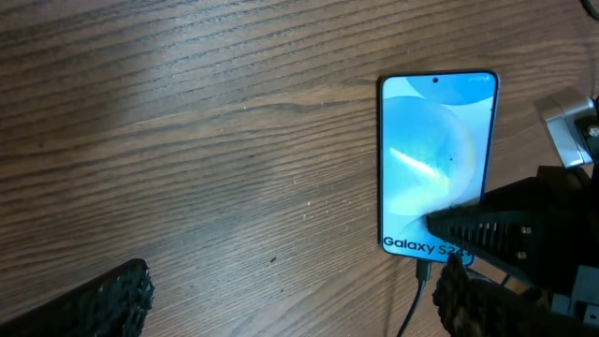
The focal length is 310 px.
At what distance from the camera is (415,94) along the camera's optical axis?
0.718ft

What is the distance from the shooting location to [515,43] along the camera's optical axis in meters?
0.283

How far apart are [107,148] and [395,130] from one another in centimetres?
19.0

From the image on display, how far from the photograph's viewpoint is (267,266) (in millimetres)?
232

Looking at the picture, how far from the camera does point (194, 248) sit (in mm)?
201

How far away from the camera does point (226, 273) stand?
0.713 ft

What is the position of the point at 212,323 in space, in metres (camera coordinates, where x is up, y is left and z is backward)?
(-0.115, 0.065, -0.225)

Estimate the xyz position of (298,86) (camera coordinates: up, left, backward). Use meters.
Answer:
(0.054, 0.001, -0.199)

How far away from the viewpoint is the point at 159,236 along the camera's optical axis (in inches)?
7.39

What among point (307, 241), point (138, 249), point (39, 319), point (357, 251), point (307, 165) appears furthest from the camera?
point (357, 251)

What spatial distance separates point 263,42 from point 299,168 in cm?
8.7

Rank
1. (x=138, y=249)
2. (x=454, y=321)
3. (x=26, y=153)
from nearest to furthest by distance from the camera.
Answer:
(x=454, y=321), (x=26, y=153), (x=138, y=249)

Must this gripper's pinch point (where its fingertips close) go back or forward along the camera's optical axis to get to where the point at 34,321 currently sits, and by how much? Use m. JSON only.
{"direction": "back", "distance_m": 0.037}

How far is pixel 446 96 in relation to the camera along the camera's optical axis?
21.3cm

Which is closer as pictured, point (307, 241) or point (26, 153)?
point (26, 153)

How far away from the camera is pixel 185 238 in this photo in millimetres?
196

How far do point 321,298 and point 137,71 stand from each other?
0.738 ft

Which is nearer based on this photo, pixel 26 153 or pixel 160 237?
pixel 26 153

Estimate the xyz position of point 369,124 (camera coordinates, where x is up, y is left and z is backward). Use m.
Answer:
(0.034, -0.053, -0.235)

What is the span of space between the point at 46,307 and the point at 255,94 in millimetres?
147

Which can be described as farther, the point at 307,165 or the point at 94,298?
the point at 307,165

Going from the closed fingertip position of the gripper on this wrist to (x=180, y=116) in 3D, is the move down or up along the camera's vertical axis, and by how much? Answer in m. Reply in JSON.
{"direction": "up", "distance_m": 0.064}

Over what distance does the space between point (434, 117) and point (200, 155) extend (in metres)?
0.165

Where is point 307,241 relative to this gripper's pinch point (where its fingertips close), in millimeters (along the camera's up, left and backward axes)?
(-23, -7, -147)

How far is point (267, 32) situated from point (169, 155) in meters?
0.092

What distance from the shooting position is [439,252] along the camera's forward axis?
260mm

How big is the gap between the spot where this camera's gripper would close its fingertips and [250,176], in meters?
0.116
